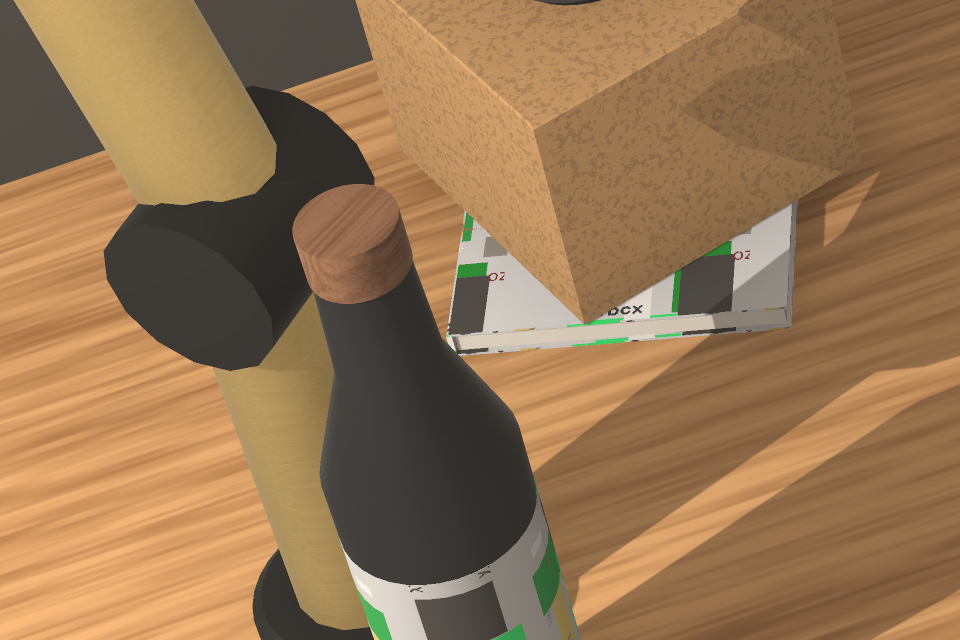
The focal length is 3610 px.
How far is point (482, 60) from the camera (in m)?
1.231
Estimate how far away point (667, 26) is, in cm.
122.3
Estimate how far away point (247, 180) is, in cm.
102.9
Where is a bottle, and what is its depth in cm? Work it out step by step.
Pixel: (420, 448)
Endpoints: (322, 453), (501, 400)
Span in the image = √((501 − 322)² + (453 − 400)²) = 187 px
Physical span ≈ 5.4 cm
Distance = focal length × physical span / span in the image = 3610 × 5.4 / 187 = 104.2 cm
